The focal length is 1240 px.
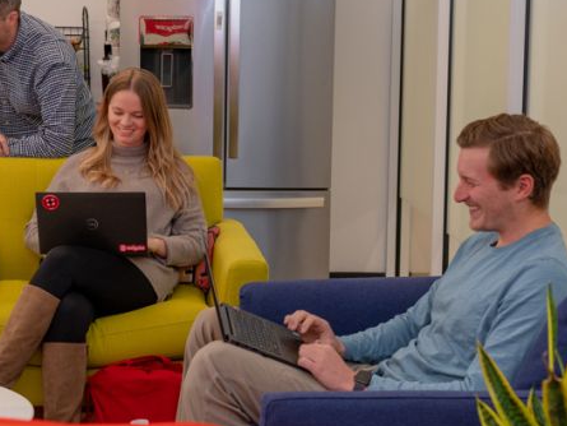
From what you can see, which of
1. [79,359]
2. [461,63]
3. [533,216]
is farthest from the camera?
[461,63]

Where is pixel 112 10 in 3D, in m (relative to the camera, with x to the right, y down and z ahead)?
(-0.82, -0.97, 5.88)

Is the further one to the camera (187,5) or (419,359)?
(187,5)

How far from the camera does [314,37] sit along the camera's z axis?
18.9 ft

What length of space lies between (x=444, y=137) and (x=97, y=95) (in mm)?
2024

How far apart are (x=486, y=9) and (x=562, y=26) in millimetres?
902

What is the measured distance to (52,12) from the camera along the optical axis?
6.24m

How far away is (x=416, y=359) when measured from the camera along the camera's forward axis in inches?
107

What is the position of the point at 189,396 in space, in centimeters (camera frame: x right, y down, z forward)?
(-21, 40, 272)

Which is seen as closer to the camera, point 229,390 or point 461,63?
point 229,390

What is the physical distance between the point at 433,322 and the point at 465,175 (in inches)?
14.1

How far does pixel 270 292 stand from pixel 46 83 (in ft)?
5.55

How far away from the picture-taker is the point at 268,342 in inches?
109

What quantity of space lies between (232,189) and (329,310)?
9.02 ft

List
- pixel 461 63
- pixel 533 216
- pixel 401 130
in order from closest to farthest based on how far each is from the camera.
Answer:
pixel 533 216 < pixel 461 63 < pixel 401 130

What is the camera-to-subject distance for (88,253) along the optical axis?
367cm

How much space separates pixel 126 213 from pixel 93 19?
2.82 metres

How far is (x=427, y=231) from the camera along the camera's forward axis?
572 cm

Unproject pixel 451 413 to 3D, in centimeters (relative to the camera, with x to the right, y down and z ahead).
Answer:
(28, 34, 212)

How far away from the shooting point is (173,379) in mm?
3609

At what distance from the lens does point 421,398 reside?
213 centimetres

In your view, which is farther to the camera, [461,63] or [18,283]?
[461,63]

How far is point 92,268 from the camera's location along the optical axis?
364 centimetres
